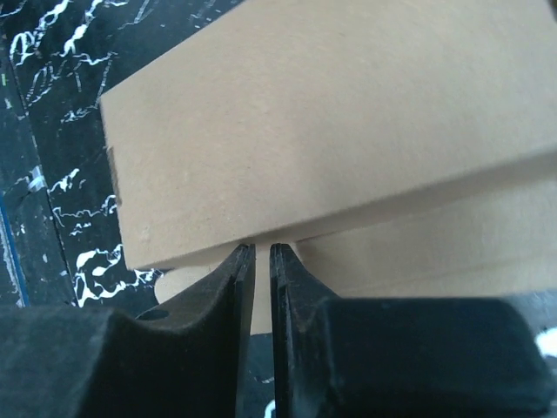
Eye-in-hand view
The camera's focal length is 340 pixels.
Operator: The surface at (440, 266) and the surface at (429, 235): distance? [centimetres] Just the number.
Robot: 1.3
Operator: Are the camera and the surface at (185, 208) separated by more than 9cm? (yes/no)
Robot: Yes.
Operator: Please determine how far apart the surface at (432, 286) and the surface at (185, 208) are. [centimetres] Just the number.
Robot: 11.0
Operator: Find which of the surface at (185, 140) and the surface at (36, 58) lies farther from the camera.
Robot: surface at (36, 58)
